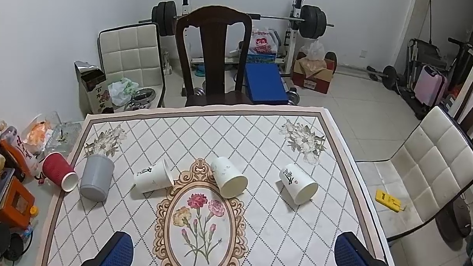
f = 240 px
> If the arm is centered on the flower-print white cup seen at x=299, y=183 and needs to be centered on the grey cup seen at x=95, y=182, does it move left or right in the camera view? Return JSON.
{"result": "left"}
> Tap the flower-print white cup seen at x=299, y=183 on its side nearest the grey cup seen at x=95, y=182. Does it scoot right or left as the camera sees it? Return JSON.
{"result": "right"}
